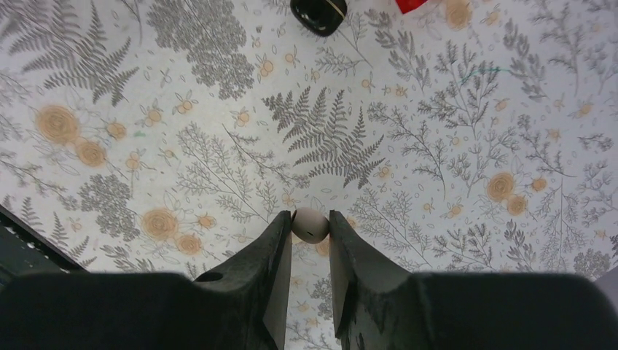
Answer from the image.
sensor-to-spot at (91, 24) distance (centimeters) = 30.3
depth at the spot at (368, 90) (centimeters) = 35.5
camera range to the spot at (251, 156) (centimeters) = 36.2
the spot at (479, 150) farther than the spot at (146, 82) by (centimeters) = 6.9
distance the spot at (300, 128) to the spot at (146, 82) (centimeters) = 16.8
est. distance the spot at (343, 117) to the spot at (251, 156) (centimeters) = 11.4
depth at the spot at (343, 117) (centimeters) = 36.1
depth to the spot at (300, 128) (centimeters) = 35.9
